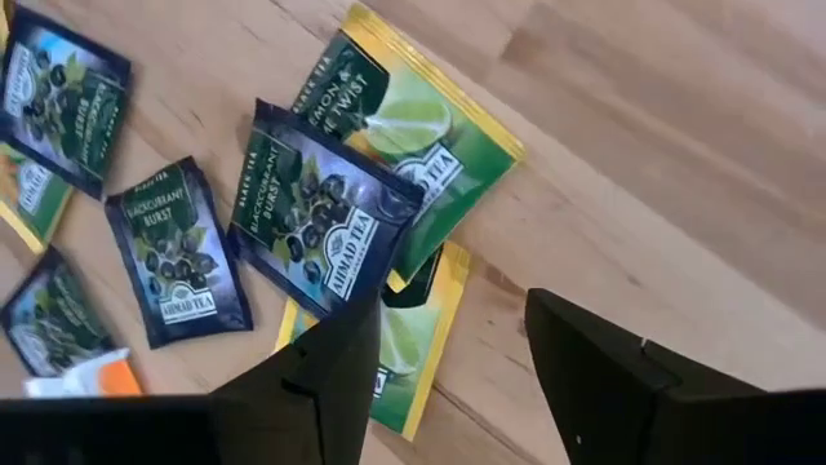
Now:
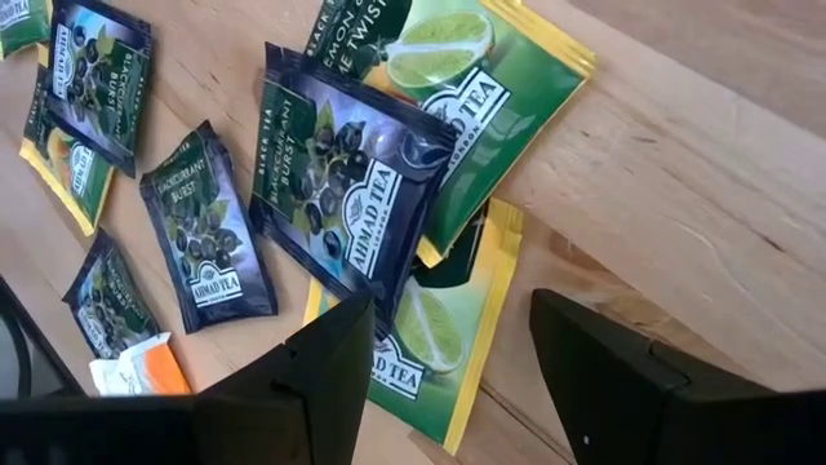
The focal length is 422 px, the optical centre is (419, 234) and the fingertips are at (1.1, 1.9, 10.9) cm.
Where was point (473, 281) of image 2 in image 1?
[429, 303]
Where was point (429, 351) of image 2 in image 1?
[392, 359]
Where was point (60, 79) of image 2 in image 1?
[14, 97]
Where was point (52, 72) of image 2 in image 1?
[4, 90]
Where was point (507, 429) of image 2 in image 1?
[453, 418]
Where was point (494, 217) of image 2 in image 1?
[448, 255]
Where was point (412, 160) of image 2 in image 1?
[387, 211]
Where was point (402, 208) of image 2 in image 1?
[377, 247]
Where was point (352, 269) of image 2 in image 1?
[330, 292]
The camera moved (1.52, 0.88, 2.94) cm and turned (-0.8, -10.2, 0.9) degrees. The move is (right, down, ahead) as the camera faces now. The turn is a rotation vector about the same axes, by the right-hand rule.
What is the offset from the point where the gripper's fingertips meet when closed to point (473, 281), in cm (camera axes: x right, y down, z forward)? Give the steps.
Same point in image 1: (429, 303)
Lens distortion: small
Without the rotation = (429, 303) rotated by (0.8, 10.2, -0.9) degrees = (506, 298)
Disparity in x = 506 - 473 = 33 px
Pixels from centre = 506 - 419 = 87 px
Depth = (focal length * move right - pixels from centre * move ahead) / disparity = (422 * 1.52 - 87 * 2.94) / 33 = (641.44 - 255.78) / 33 = 385.66 / 33 = 11.7 cm
Right of the camera = (x - centre x) * depth / focal length = (473 - 419) * 11.7 / 422 = 1.5 cm
Down from the camera = (y - centre y) * depth / focal length = (281 - 234) * 11.7 / 422 = 1.3 cm
From the fingertips = (right, down, depth) - fingertips = (1.5, 1.3, 11.7) - (1.1, 1.9, 10.9) = (0.4, -0.6, 0.8) cm
Would the fingertips close on that exact spot? maybe
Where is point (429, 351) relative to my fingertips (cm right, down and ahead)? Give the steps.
Same point in image 1: (392, 359)
Lens distortion: small
Without the rotation = (392, 359) rotated by (0.8, 10.2, -0.9) degrees = (469, 353)
Disparity in x = 469 - 429 = 40 px
Pixels from centre = 469 - 419 = 50 px
Depth = (focal length * move right - pixels from centre * move ahead) / disparity = (422 * 1.52 - 50 * 2.94) / 40 = (641.44 - 147) / 40 = 494.44 / 40 = 12.4 cm
Right of the camera = (x - centre x) * depth / focal length = (429 - 419) * 12.4 / 422 = 0.3 cm
Down from the camera = (y - centre y) * depth / focal length = (351 - 234) * 12.4 / 422 = 3.4 cm
From the fingertips = (right, down, depth) - fingertips = (0.3, 3.4, 12.4) - (1.1, 1.9, 10.9) = (-0.8, 1.5, 1.5) cm
Would the fingertips close on that exact spot? no
